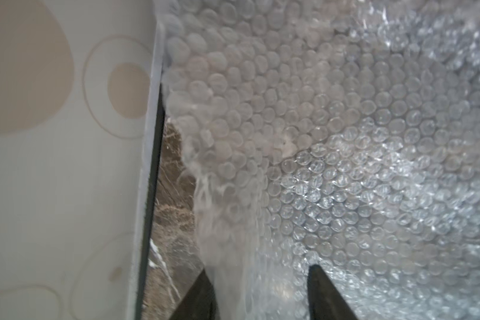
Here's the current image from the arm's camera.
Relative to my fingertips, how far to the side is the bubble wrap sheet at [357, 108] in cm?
right 7.6 cm
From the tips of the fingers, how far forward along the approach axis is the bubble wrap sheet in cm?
9.6 cm
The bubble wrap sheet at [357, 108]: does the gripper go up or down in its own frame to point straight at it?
up
